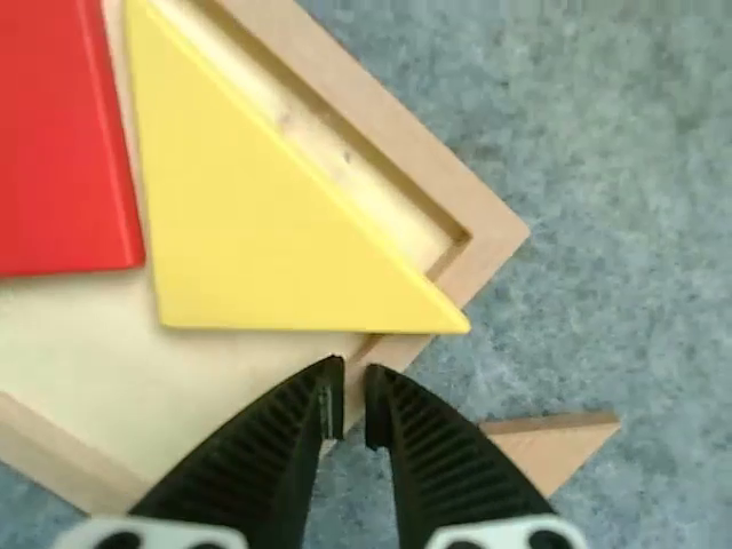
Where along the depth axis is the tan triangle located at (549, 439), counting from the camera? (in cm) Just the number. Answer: 12.5
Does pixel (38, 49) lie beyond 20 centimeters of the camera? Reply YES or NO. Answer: NO
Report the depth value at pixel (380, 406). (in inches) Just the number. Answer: 4.3
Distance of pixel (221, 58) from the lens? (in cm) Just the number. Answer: 10.6
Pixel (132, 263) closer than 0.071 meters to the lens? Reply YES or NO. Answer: NO
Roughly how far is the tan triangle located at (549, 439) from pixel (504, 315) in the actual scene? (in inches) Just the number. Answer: 1.3
